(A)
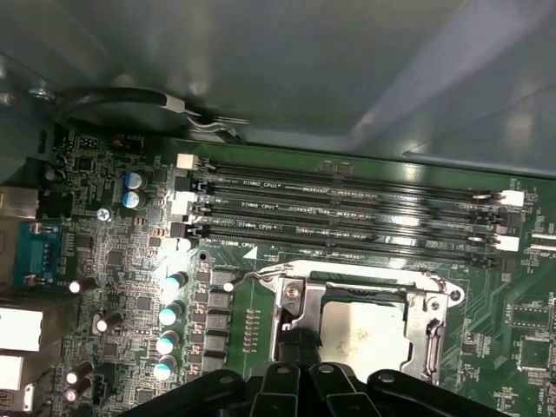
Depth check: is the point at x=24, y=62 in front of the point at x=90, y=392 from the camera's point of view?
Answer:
Yes
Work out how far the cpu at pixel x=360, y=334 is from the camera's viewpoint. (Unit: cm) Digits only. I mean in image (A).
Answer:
16.4
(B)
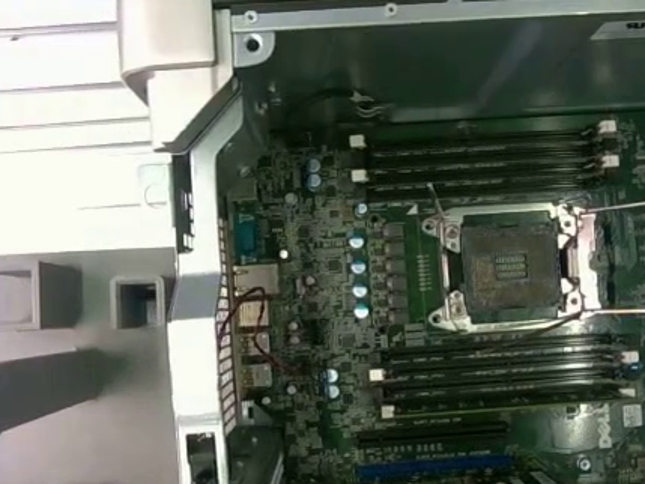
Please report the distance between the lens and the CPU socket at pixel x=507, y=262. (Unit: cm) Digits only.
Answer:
35.3
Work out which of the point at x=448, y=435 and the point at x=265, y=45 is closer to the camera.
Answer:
point at x=265, y=45
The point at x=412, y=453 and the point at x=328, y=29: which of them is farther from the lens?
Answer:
point at x=412, y=453
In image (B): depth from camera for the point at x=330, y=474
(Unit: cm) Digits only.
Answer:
34.4
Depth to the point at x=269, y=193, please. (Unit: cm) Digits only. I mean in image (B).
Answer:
36.4
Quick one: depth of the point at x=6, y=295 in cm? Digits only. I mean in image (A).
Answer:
14.9
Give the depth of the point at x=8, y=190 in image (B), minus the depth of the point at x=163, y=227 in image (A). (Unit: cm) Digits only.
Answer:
21.7
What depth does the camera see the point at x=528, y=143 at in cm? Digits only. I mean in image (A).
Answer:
12.3
